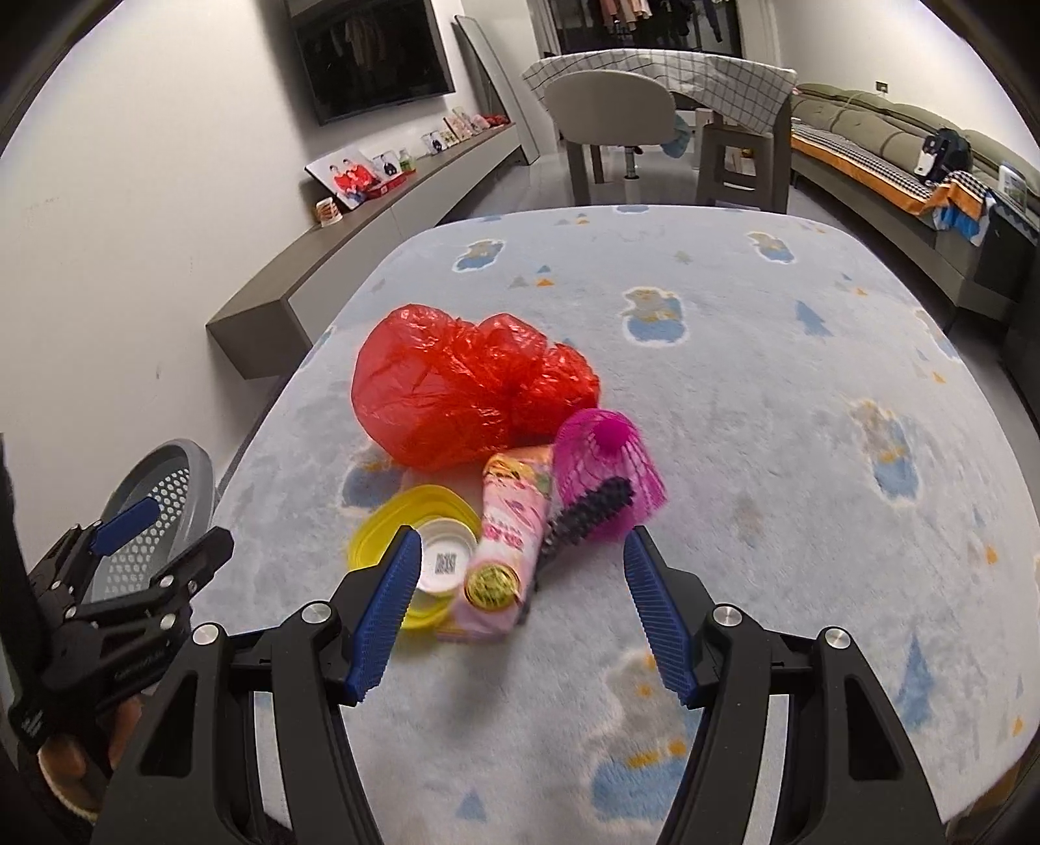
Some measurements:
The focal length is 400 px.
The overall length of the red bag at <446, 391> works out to 5.7 inches.
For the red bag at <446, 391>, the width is 3.1 inches.
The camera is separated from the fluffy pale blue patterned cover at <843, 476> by 7.3 inches.
